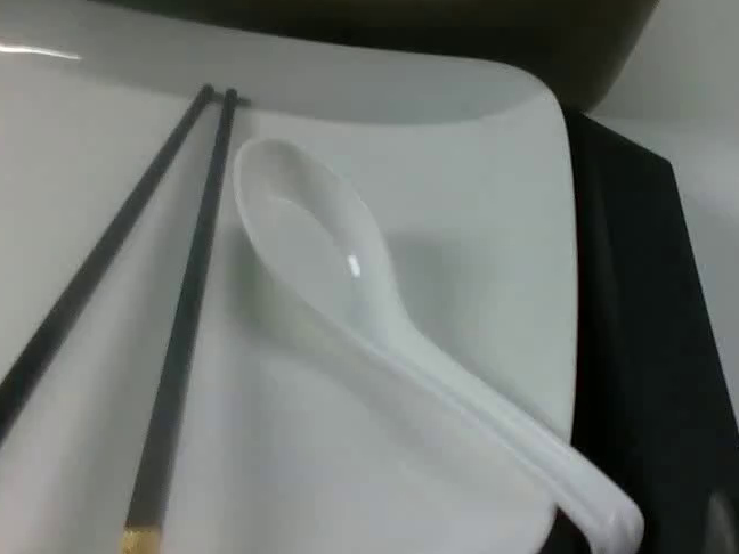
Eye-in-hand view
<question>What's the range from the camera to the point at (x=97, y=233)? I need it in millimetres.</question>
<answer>About 310 millimetres.</answer>
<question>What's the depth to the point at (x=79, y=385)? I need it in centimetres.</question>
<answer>Roughly 26.3 centimetres.</answer>
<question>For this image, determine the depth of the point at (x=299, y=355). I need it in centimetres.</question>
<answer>Somewhere near 27.3 centimetres.</answer>
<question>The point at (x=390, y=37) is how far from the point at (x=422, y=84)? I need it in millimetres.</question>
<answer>About 33 millimetres.</answer>
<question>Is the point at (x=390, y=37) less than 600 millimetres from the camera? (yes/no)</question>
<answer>yes</answer>
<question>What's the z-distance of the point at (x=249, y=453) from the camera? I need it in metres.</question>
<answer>I'd say 0.248 metres.</answer>
